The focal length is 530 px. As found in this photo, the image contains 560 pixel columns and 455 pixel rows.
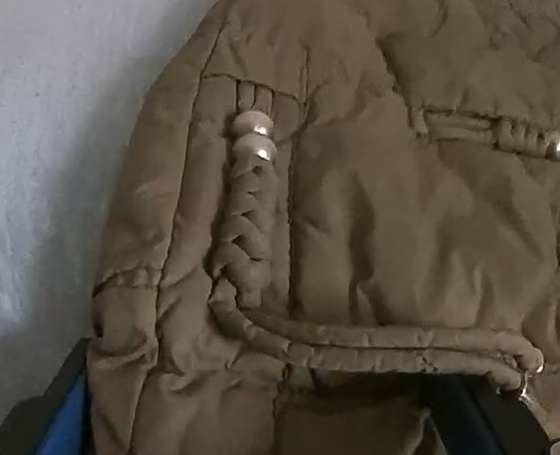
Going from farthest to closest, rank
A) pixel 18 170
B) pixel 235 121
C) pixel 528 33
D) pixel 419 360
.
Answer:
1. pixel 528 33
2. pixel 18 170
3. pixel 235 121
4. pixel 419 360

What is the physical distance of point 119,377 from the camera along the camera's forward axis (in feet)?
0.33

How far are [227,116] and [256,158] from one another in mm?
18

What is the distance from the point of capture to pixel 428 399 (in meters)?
0.11

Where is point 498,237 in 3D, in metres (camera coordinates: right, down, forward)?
(0.060, 0.003, 0.139)

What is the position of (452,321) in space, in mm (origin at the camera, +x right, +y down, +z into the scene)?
(40, 22, 117)

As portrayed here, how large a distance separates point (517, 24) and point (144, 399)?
9.06 inches

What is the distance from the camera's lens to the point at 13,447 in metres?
0.08

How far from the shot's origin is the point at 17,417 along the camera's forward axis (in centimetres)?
8.4

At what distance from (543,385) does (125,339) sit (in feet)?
0.32

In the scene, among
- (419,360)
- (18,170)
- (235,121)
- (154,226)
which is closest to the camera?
(419,360)

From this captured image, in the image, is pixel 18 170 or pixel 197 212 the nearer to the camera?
pixel 197 212

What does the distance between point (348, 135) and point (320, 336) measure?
65 millimetres

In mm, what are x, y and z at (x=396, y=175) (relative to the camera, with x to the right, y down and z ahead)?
(32, -14, 144)

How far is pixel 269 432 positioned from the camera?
4.09 inches

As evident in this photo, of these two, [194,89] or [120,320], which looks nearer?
[120,320]

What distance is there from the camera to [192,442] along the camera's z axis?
99 mm

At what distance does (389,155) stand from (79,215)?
0.10 m

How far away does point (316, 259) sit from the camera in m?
0.12

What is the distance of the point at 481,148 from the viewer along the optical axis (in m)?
0.17

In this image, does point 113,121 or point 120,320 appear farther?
point 113,121

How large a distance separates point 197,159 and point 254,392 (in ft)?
0.21

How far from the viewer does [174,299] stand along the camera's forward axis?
11.6cm
